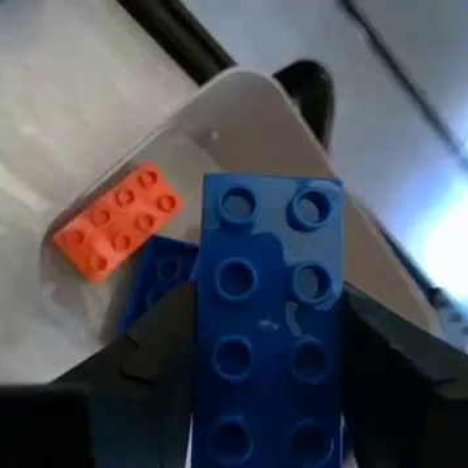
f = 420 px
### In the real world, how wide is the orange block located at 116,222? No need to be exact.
Approximately 0.03 m.

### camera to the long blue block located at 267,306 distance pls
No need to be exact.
The camera is 0.09 m from the long blue block located at 267,306.

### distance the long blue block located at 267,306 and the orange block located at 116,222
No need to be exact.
About 0.13 m.

